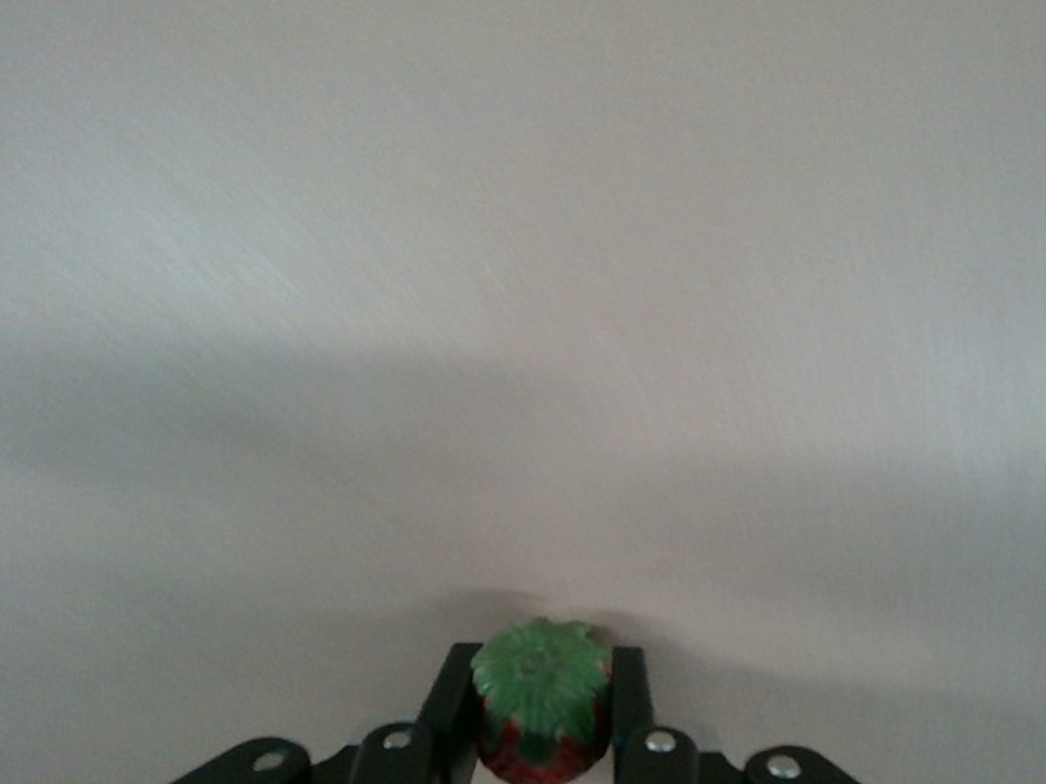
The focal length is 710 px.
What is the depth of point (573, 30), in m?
0.154
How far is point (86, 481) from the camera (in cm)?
16.8
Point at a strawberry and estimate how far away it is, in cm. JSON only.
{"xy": [538, 722], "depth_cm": 12.8}
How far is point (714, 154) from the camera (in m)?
0.155
